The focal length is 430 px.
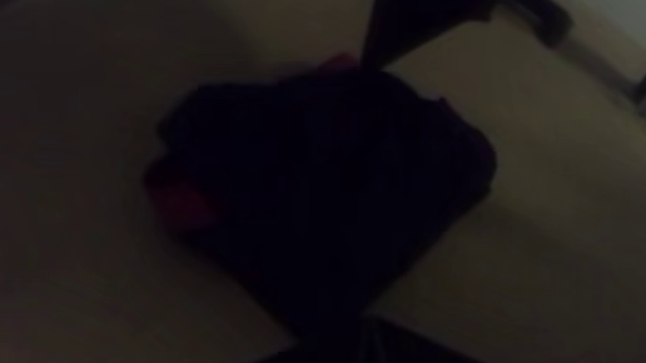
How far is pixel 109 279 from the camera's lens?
21.6cm

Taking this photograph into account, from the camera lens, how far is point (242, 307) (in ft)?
0.732

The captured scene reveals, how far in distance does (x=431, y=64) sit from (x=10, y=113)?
37.0 cm

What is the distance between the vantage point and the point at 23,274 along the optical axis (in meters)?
0.204

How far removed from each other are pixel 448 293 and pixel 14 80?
372 mm

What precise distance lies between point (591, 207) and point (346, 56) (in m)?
0.249

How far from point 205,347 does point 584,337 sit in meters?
0.249

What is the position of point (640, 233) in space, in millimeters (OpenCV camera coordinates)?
(297, 44, 325)

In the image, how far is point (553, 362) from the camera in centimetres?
23.4

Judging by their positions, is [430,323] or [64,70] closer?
[430,323]

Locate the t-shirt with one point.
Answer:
(324, 173)

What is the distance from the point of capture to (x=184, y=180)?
0.737ft

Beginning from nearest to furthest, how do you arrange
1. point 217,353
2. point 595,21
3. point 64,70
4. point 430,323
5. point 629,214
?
1. point 217,353
2. point 430,323
3. point 64,70
4. point 629,214
5. point 595,21

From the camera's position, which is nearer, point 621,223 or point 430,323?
point 430,323

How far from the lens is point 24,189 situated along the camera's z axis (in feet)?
0.769

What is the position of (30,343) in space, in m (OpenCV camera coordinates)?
(-0.162, 0.082, 0.183)

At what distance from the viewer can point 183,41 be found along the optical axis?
1.125ft

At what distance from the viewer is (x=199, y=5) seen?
1.245ft
